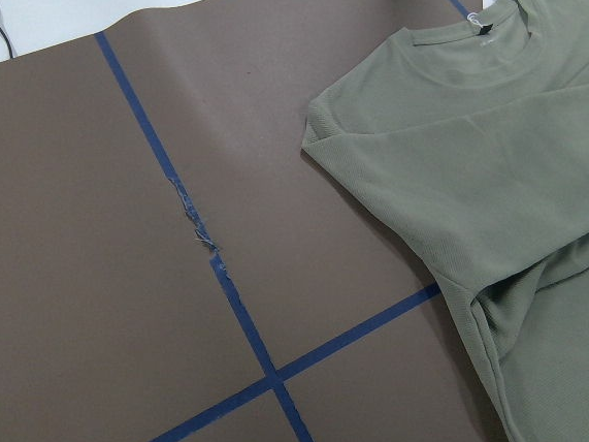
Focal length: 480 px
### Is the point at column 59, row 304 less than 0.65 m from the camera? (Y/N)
Y

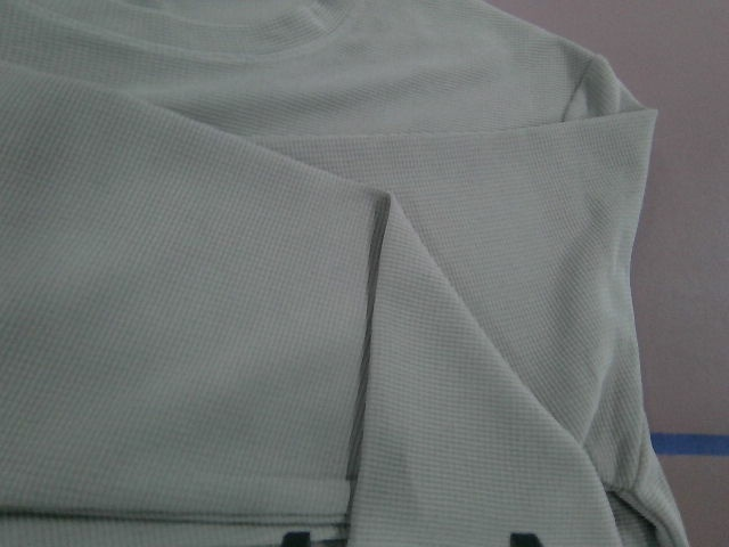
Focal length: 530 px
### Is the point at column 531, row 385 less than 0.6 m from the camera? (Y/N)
Y

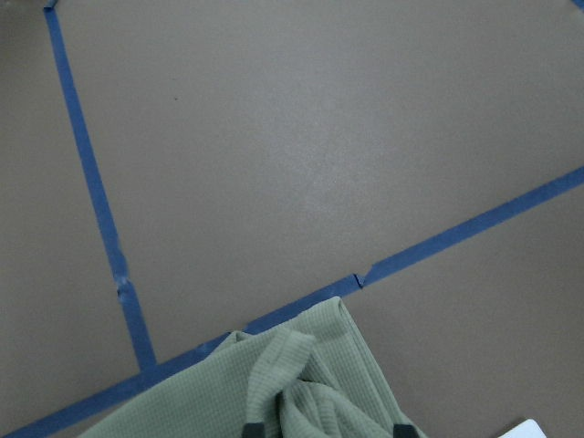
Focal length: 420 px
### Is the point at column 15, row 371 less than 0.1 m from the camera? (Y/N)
N

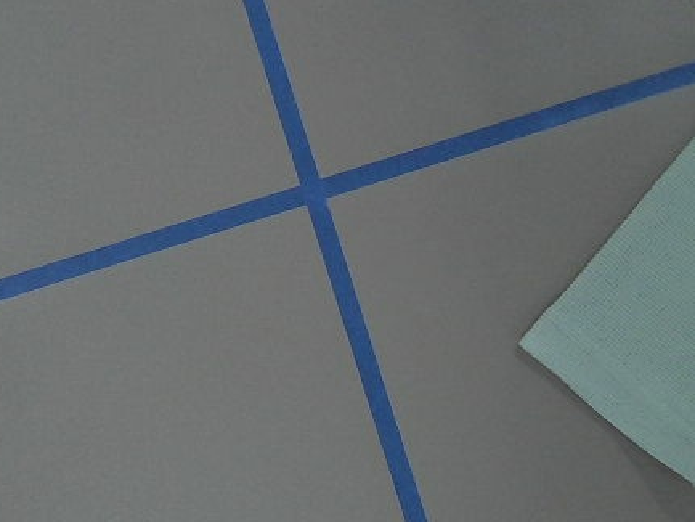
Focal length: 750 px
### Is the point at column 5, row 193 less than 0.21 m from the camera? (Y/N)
N

